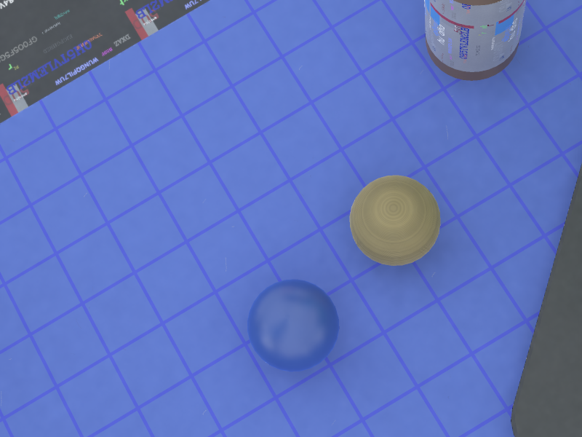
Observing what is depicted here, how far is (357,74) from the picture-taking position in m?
0.762

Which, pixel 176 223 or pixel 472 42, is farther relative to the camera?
pixel 176 223

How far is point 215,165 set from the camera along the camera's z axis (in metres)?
0.756

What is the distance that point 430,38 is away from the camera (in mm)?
728

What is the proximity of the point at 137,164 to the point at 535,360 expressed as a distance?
0.293m

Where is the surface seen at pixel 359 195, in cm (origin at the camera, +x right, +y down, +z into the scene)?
(4.3, -1.4, 69.4)

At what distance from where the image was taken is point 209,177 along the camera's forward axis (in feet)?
2.476

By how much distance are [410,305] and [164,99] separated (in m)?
0.222

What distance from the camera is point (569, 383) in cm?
68.0

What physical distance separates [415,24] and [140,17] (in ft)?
2.909

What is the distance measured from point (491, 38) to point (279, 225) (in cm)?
18.1

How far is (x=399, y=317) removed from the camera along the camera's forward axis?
2.341 feet

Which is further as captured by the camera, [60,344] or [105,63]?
[105,63]

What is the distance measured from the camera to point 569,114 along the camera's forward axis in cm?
73.6

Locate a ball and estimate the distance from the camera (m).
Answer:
(293, 325), 0.663 m

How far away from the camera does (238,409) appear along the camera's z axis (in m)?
0.710

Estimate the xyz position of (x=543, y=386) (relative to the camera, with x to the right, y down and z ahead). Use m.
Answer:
(0.153, 0.102, 0.681)

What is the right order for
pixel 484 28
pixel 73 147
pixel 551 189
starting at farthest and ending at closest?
pixel 73 147, pixel 551 189, pixel 484 28
